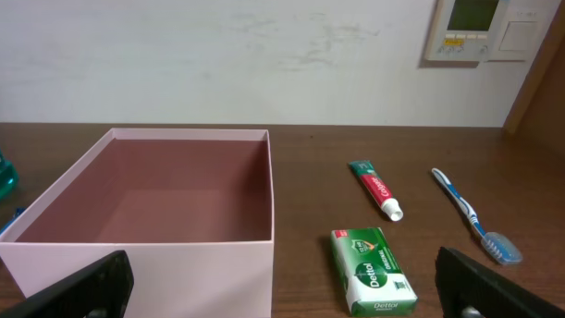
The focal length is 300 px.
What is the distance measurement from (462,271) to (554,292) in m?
0.321

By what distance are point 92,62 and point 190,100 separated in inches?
7.27

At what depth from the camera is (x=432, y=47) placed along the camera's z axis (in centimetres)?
58.1

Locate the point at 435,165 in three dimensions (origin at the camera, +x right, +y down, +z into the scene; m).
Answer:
(0.258, 0.010, 0.513)

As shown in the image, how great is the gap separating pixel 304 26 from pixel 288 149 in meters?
0.225

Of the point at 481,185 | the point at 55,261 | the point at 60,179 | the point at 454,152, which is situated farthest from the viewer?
the point at 454,152

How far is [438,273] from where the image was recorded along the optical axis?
0.094 metres

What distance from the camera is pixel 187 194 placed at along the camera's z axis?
403 mm

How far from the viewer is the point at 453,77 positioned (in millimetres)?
619

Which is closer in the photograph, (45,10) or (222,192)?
(222,192)

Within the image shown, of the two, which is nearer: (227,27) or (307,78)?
(227,27)

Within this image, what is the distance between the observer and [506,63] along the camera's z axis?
0.615 metres

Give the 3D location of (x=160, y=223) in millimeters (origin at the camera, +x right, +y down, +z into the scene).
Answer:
(-146, 77, 355)

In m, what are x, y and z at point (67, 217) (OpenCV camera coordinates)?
(-0.210, 0.058, 0.287)

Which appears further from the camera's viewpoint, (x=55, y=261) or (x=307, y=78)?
(x=307, y=78)

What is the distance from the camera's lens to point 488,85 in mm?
635

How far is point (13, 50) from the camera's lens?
1.702ft

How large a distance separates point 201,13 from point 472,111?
595mm

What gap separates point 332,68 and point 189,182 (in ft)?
1.164

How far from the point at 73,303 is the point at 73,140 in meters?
0.569

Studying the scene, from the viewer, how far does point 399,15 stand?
1.799 ft

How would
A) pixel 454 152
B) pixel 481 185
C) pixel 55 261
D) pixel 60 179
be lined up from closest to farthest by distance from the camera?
pixel 55 261
pixel 60 179
pixel 481 185
pixel 454 152

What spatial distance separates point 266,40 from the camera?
54.9 centimetres
